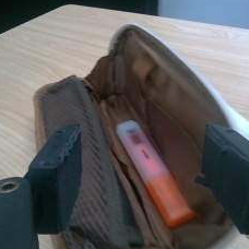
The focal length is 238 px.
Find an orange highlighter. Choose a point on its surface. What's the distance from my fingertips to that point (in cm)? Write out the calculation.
Where the fingertips would meet: at (140, 141), depth ≈ 11.2 cm
Orange highlighter: at (153, 173), depth ≈ 20.3 cm
Forward = object depth − fingertip depth = 20.3 − 11.2 = 9.1 cm
Right of the fingertips ≈ 1.8 cm
Down from the fingertips ≈ 3.2 cm
Straight-line distance = √(forward² + right² + down²) = √(9.1² + 1.8² + 3.2²) = 9.8 cm
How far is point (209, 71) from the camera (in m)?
0.340
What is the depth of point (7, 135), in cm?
29.0
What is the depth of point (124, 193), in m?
0.153
